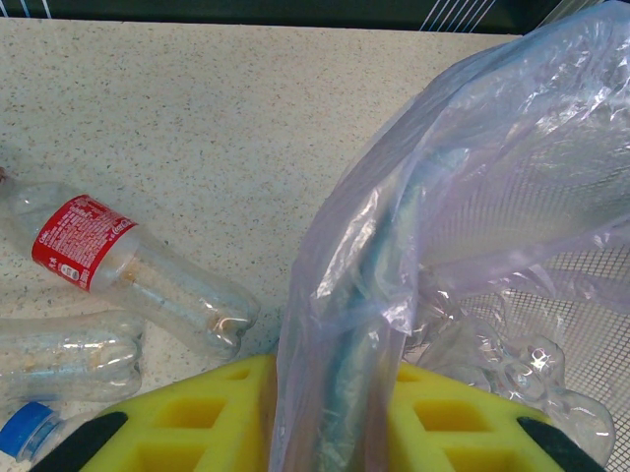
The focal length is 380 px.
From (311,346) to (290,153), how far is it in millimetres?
371

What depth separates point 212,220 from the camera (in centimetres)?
36.5

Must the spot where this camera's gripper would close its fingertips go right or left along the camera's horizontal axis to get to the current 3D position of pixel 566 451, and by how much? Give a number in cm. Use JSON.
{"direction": "right", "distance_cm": 3.4}

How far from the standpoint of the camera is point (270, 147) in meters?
0.419

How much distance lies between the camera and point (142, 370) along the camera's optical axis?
0.300 metres

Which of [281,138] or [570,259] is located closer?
[570,259]

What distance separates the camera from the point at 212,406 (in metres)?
0.069

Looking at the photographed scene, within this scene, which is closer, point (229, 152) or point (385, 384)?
point (385, 384)

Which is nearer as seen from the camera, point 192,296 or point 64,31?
point 192,296

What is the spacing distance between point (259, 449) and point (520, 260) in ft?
0.623

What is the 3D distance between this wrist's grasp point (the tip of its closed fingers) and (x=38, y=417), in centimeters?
24.9

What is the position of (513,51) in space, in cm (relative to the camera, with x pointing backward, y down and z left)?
(-9.9, -4.8, -5.2)

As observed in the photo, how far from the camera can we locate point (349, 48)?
0.523m

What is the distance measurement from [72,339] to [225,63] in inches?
12.99

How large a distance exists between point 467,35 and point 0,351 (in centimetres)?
72.8

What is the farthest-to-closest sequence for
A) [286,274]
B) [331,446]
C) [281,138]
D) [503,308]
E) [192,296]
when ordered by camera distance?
[281,138] → [286,274] → [192,296] → [503,308] → [331,446]

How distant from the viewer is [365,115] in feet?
1.589

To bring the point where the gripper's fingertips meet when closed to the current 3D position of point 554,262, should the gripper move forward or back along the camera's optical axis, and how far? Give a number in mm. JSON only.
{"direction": "forward", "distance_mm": 123}

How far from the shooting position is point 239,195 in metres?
0.385

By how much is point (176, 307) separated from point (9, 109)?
23.7 centimetres

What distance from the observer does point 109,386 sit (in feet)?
0.942

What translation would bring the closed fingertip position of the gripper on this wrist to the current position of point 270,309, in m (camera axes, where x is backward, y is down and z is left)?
(-0.259, 0.034, 0.042)

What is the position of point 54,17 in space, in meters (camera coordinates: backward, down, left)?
(-0.394, -0.227, 0.270)

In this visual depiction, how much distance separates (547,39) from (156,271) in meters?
0.303

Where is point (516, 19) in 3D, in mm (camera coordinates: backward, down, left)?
(-655, -374, -348)

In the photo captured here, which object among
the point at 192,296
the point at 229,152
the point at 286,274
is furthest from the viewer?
the point at 229,152

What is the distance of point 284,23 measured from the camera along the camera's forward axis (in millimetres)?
500
